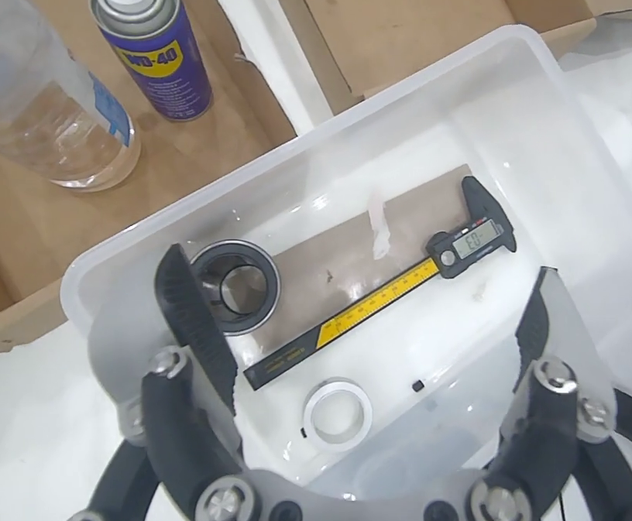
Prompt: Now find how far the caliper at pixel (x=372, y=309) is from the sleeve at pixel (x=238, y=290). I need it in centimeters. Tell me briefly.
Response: The straight-line distance between the sleeve at pixel (x=238, y=290) and the caliper at pixel (x=372, y=309) is 9.7cm.

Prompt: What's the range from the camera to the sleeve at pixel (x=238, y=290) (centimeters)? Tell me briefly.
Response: From the lens, the sleeve at pixel (x=238, y=290) is about 27.1cm away.

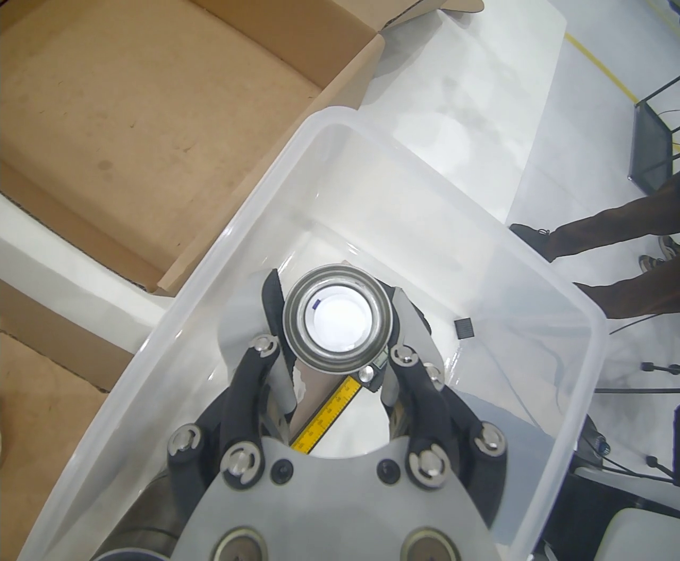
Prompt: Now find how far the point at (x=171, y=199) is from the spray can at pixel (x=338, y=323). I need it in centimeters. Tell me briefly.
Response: The straight-line distance between the spray can at pixel (x=338, y=323) and the point at (x=171, y=199) is 16.7cm.

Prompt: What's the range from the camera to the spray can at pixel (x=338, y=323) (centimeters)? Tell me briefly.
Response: From the lens, the spray can at pixel (x=338, y=323) is about 9.7cm away.

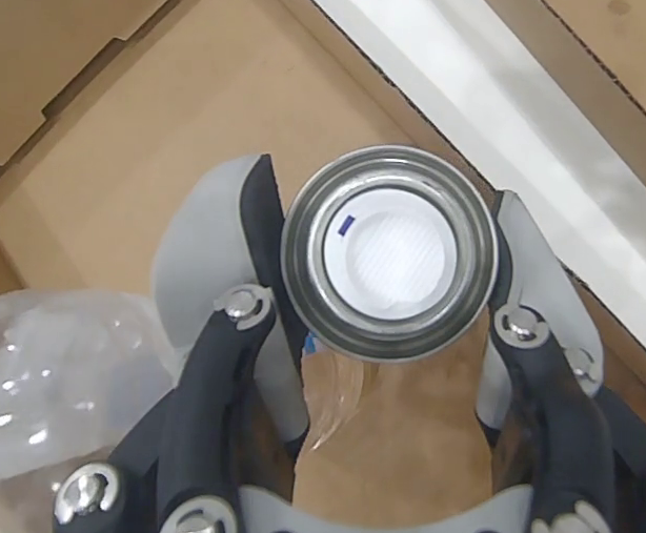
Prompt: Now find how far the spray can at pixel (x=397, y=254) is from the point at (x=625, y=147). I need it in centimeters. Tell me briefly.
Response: The straight-line distance between the point at (x=625, y=147) and the spray can at pixel (x=397, y=254) is 13.6cm.

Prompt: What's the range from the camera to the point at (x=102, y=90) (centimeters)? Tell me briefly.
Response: From the lens, the point at (x=102, y=90) is about 27.1cm away.

